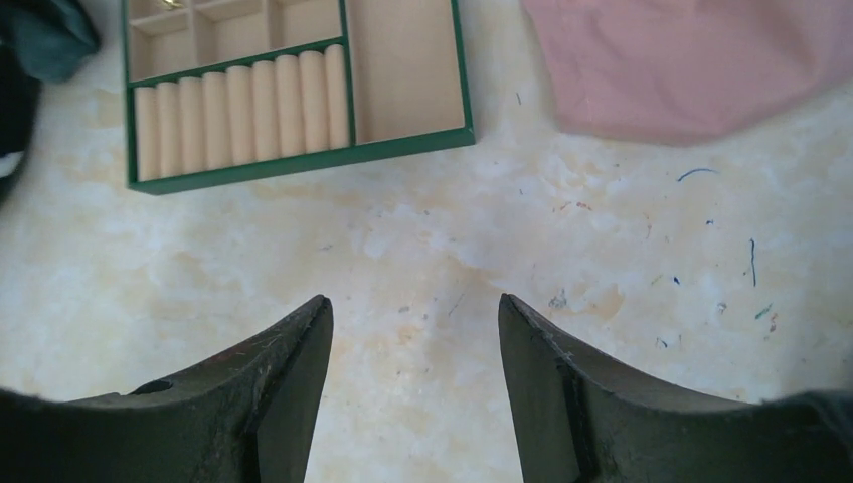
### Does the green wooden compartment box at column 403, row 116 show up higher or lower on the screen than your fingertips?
higher

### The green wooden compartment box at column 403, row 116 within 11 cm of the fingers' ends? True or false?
false

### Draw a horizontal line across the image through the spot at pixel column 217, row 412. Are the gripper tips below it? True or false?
false

